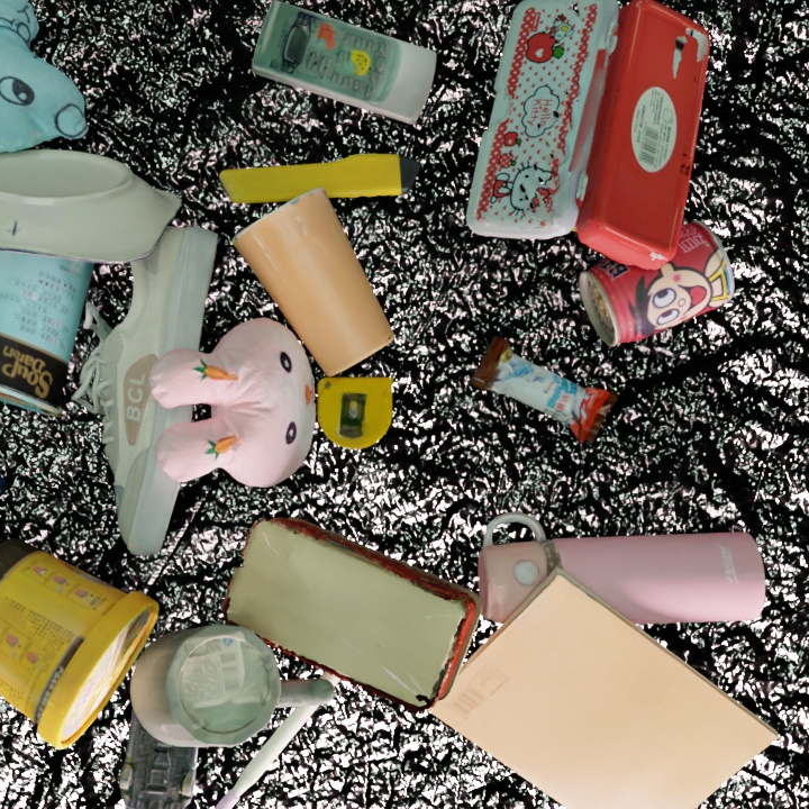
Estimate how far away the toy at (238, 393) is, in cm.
71.9
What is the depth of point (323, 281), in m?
0.718
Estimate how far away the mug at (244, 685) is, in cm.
72.2
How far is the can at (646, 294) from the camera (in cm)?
76.0
